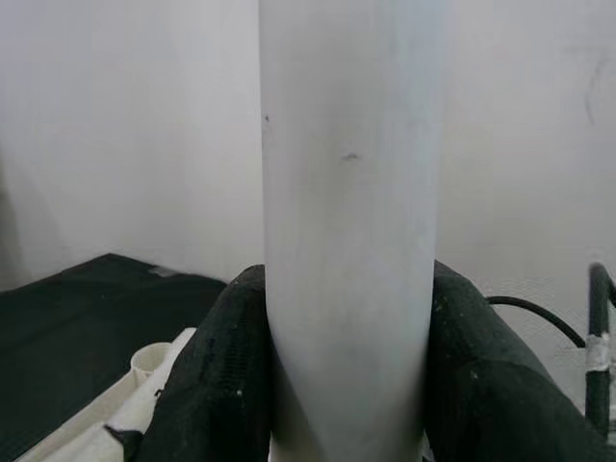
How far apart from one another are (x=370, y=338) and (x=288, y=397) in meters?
0.02

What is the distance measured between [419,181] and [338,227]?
0.57 inches

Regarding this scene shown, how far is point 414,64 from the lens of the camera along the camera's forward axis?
57mm

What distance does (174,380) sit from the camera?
6.0 centimetres

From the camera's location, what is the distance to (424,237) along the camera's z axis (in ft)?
0.21

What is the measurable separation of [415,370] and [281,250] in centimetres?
3.1

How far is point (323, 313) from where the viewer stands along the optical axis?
62 mm

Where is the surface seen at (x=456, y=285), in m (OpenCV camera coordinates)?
(0.028, 0.010, 0.074)

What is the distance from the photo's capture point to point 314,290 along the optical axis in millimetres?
62

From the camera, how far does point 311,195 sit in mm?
60

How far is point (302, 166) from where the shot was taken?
0.06 metres

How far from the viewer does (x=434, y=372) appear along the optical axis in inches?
2.66

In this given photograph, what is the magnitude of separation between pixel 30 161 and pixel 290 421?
1.06m

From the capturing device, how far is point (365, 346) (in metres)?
0.06

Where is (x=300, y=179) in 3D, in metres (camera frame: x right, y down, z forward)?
(-0.001, -0.008, 0.060)

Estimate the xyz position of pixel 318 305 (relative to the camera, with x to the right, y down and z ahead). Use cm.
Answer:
(0.1, 1.2, 6.2)

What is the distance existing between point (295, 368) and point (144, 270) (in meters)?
0.82
